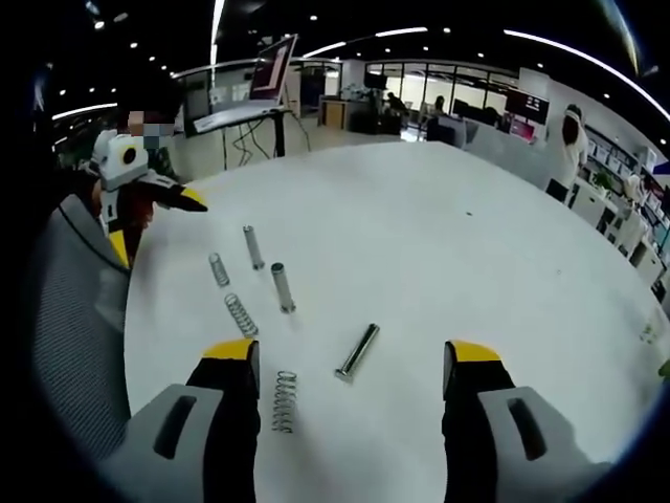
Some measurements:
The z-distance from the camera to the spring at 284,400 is 144mm.
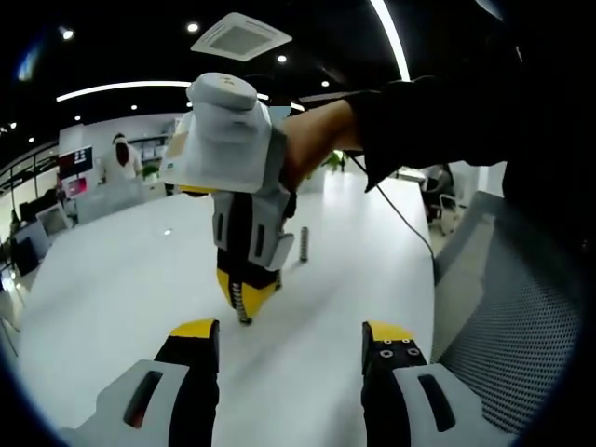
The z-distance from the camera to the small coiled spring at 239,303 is 186mm.
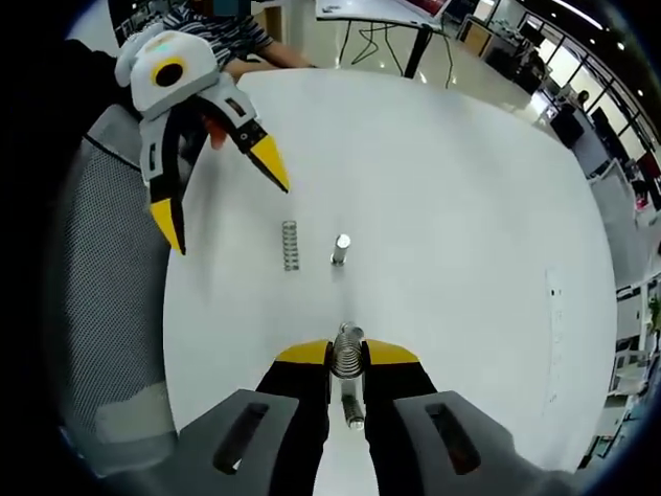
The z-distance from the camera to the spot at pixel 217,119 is 158mm.
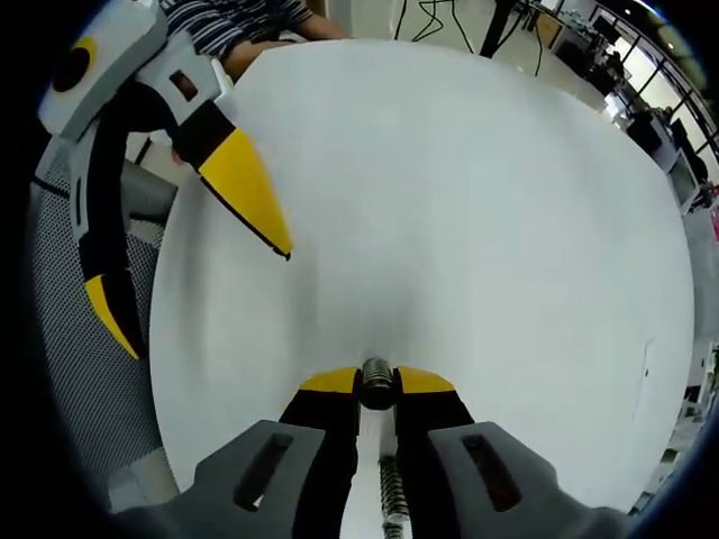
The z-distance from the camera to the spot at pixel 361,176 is 170mm.
